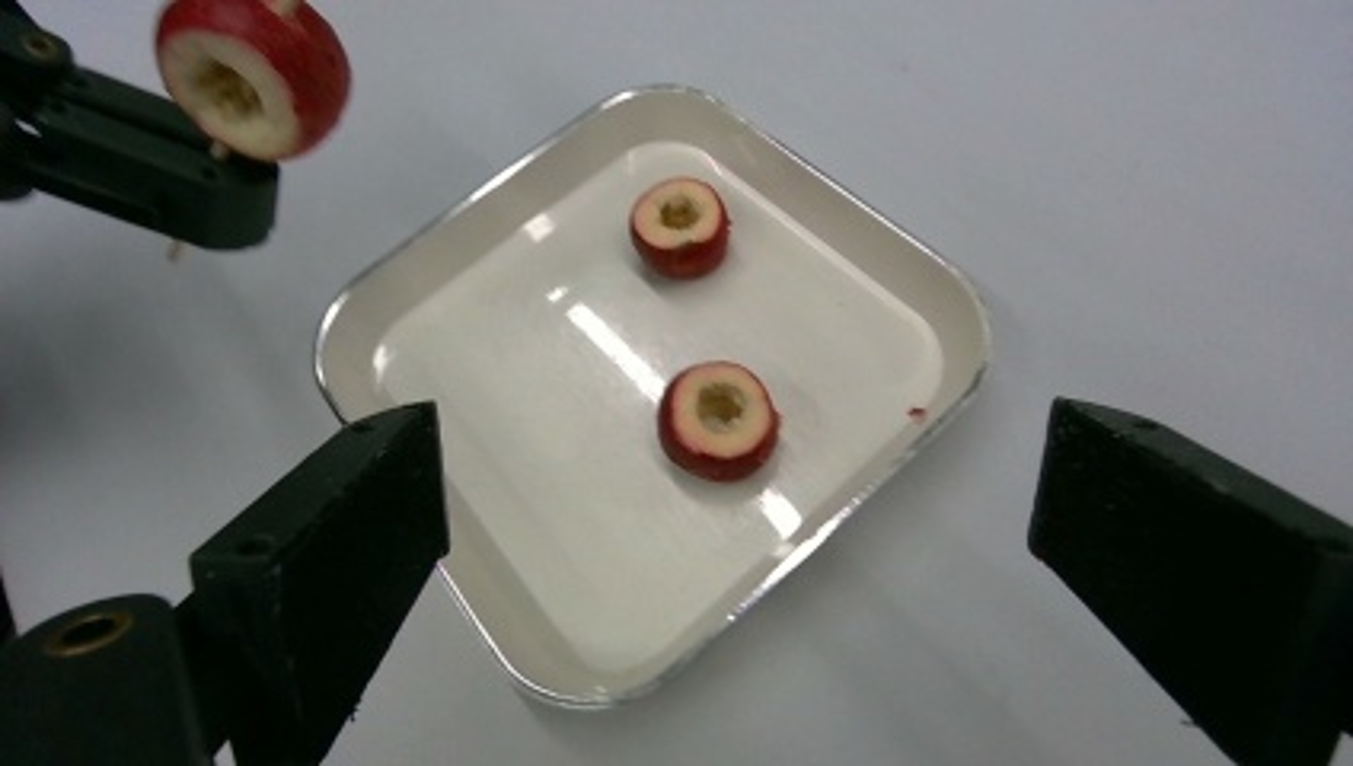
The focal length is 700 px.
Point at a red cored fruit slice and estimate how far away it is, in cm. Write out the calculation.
Position in the image: (716, 406)
Edge pixels: (658, 421), (777, 421)
Size in pixels = 777 - 658 = 119 px
True size ≈ 2.9 cm
Distance from the camera = focal length · true size / size in pixels = 700 · 2.9 / 119 = 17.1 cm
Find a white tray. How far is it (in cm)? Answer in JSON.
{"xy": [508, 320], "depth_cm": 21.7}
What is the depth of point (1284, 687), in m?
0.06
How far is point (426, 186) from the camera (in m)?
0.25
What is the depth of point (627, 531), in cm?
18.1
